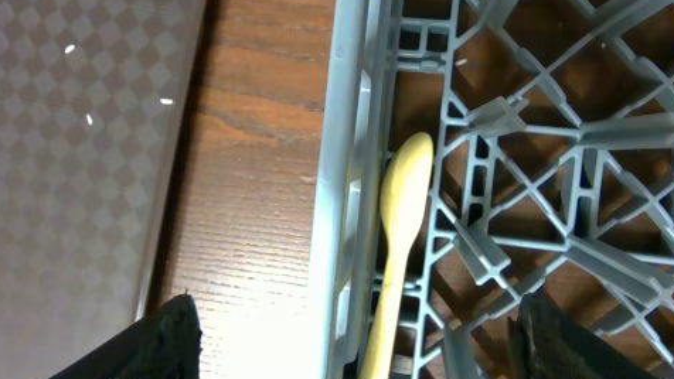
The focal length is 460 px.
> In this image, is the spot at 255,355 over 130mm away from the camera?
Yes
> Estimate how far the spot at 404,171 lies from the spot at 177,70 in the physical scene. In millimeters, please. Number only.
140
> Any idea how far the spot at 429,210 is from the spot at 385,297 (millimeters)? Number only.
48
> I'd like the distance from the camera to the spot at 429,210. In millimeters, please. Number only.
228
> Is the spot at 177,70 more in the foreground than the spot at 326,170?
No
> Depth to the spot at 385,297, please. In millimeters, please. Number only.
221
